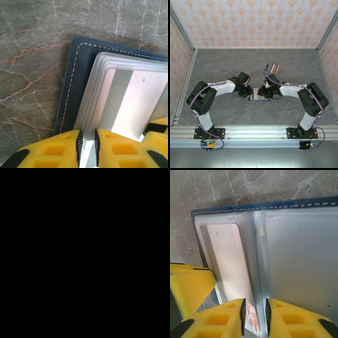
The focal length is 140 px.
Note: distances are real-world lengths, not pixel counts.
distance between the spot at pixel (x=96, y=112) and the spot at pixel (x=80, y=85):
1.9cm
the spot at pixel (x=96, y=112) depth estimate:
8.4cm
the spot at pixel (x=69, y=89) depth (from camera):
7.9cm
